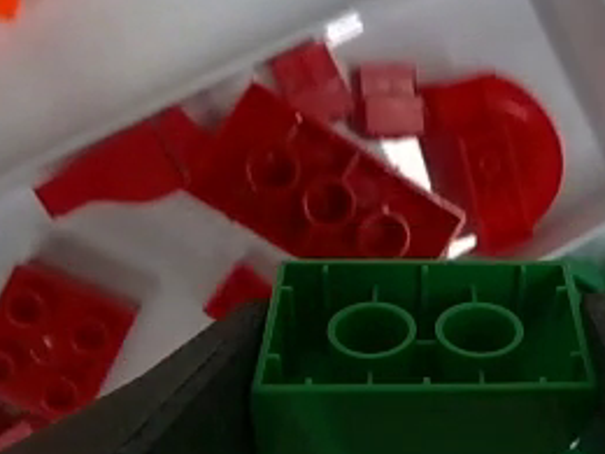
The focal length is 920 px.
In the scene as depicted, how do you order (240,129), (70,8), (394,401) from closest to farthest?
1. (394,401)
2. (240,129)
3. (70,8)

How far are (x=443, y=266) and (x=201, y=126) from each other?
11.4 centimetres

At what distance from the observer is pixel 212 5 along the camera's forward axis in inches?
10.11

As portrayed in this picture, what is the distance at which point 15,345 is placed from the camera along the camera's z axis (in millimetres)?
240

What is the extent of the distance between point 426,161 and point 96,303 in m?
0.094

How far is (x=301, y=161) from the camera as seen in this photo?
231 mm

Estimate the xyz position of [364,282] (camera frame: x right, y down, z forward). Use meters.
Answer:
(0.010, 0.009, 0.147)

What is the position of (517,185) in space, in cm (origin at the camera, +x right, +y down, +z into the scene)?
(6.0, -1.2, 25.0)

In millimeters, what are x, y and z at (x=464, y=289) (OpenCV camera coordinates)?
(26, 10, 146)

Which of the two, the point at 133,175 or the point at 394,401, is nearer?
the point at 394,401

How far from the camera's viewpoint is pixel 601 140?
265 millimetres

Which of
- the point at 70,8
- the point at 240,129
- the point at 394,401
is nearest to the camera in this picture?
the point at 394,401

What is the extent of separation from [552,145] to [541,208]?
0.019 meters

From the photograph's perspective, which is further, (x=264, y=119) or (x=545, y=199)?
(x=545, y=199)

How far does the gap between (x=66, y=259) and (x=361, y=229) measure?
0.081 m

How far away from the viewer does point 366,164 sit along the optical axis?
0.231 metres

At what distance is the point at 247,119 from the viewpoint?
0.752 ft

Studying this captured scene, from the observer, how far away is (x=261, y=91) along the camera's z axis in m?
0.229

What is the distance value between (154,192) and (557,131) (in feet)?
0.372

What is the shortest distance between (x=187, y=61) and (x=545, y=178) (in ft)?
0.343

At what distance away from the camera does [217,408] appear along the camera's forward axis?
0.381 ft

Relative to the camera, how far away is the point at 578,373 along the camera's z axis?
12.8 centimetres

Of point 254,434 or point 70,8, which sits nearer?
point 254,434
